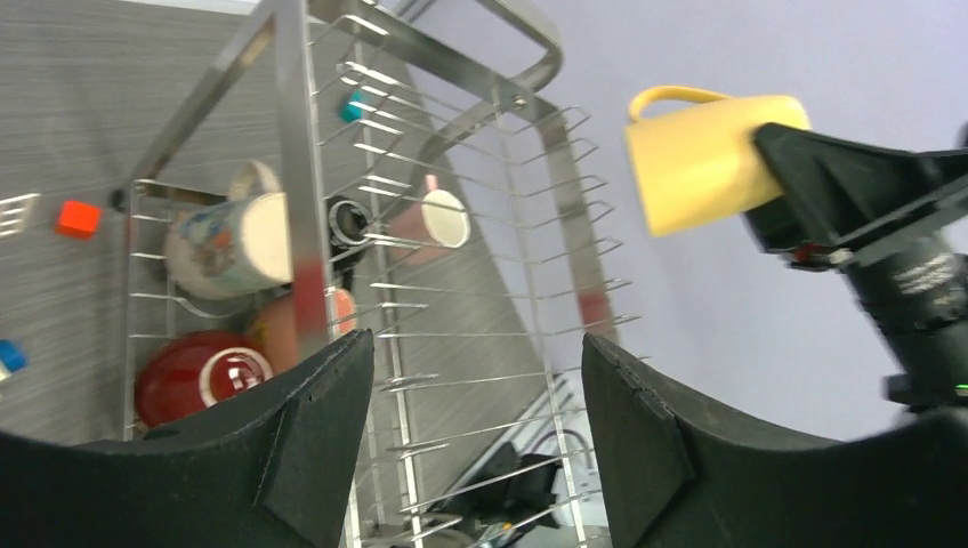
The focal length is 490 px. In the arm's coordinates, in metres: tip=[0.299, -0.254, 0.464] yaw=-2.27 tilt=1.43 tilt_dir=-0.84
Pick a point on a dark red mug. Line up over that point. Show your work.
Dark red mug: at (210, 364)
Where the gripper would land: (111, 470)
Error right in the image ≈ 0.017 m
Error up in the image ≈ 0.069 m
Image right, in the arm's axes = (cos(yaw), sin(yaw)) = (cos(-2.27), sin(-2.27)) = (-0.644, -0.765)
Image up, in the arm's axes = (-sin(yaw), cos(yaw)) = (0.765, -0.644)
Move = error right · image right + error up · image up = 0.017 · (-0.644, -0.765) + 0.069 · (0.765, -0.644) = (0.042, -0.057) m
Target = tip + move = (0.299, -0.254) + (0.042, -0.057) = (0.341, -0.311) m
Distance to move = √(0.042² + (-0.057)²) = 0.071 m
Lined up to begin with (within 0.02 m)? 0.071 ≥ 0.02, so no
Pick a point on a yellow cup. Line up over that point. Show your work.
Yellow cup: at (703, 177)
Where the gripper would land: (111, 470)
Error right in the image ≈ 0.162 m
Error up in the image ≈ 0.141 m
Image right, in the arm's axes = (cos(yaw), sin(yaw)) = (cos(-2.27), sin(-2.27)) = (-0.644, -0.765)
Image up, in the arm's axes = (-sin(yaw), cos(yaw)) = (0.765, -0.644)
Move = error right · image right + error up · image up = 0.162 · (-0.644, -0.765) + 0.141 · (0.765, -0.644) = (0.004, -0.215) m
Target = tip + move = (0.299, -0.254) + (0.004, -0.215) = (0.303, -0.469) m
Distance to move = √(0.004² + (-0.215)²) = 0.215 m
Lined up to begin with (within 0.02 m)? 0.215 ≥ 0.02, so no
